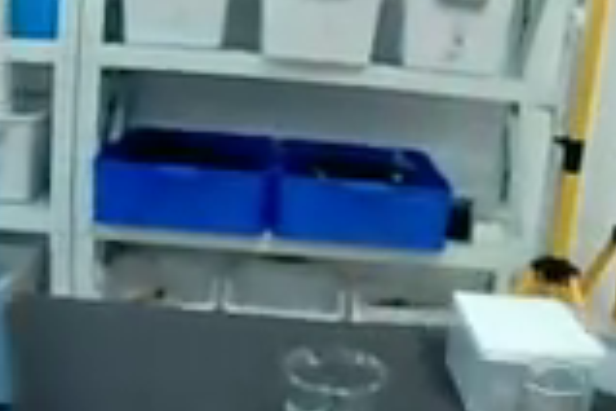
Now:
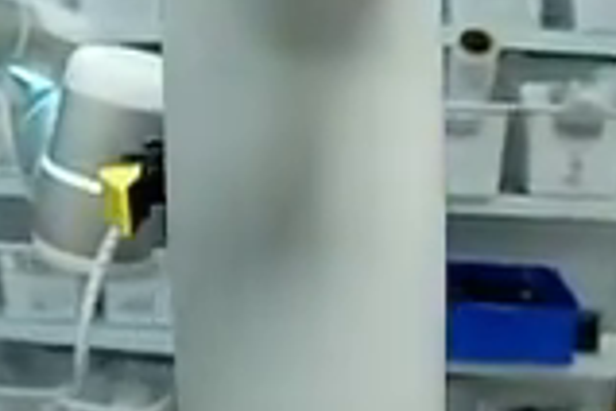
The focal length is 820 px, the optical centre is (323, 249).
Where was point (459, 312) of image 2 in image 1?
[316, 189]
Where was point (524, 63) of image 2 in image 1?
out of view
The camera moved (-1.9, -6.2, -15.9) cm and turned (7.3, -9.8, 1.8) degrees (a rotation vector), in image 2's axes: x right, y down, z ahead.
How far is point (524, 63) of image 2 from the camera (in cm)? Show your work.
Match in image 1: out of view, so can't triangulate
Estimated depth: about 211.0 cm
